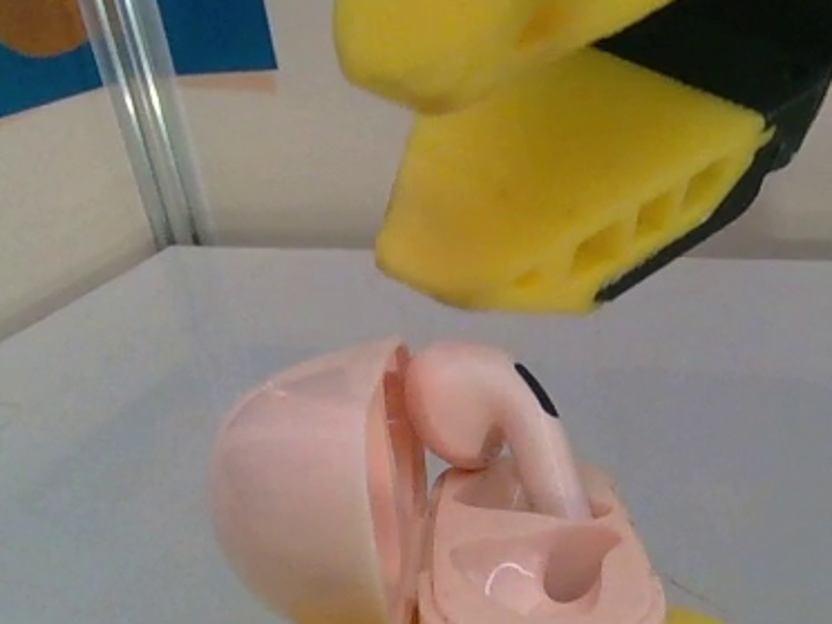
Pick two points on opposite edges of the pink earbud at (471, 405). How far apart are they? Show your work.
True size ~ 1.9 cm
Endpoints: (407, 371), (573, 460)
Size in pixels = sqrt((573 - 407)**2 + (460 - 371)**2) = 188 px
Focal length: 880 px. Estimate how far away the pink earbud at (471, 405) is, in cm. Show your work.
Distance from the camera = focal length * true size / size in pixels = 880 * 1.9 / 188 = 8.9 cm
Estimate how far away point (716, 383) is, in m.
0.435
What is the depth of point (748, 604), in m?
0.300
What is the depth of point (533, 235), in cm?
11.7
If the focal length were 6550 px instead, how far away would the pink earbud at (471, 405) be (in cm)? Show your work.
Distance from the camera = focal length * true size / size in pixels = 6550 * 1.9 / 188 = 66.2 cm
